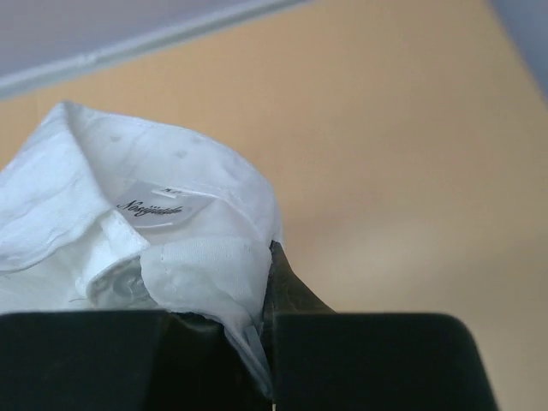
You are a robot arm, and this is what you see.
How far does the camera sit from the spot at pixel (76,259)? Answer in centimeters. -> 12.3 cm.
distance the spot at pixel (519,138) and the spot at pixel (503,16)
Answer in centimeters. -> 17.0 cm.
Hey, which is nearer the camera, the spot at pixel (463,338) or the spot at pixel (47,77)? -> The spot at pixel (463,338).
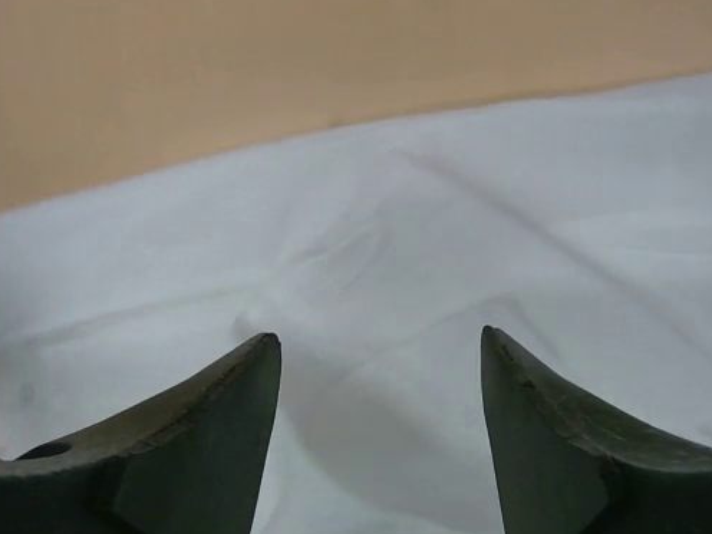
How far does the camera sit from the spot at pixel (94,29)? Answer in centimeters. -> 34.6 cm.
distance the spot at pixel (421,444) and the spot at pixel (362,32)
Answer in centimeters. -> 21.9 cm.
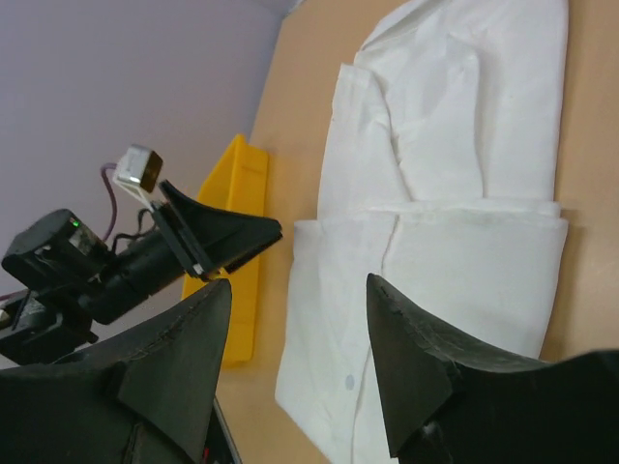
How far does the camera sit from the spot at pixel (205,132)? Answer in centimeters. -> 79.3 cm.
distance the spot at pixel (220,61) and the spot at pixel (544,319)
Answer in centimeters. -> 77.0 cm.
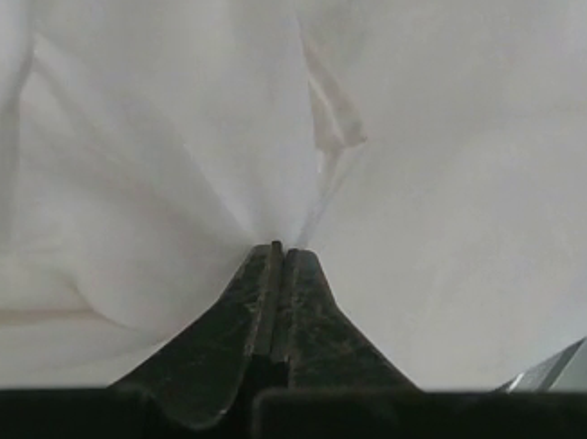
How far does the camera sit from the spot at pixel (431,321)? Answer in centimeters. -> 25.1 cm.
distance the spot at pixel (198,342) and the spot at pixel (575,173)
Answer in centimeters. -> 19.2 cm.
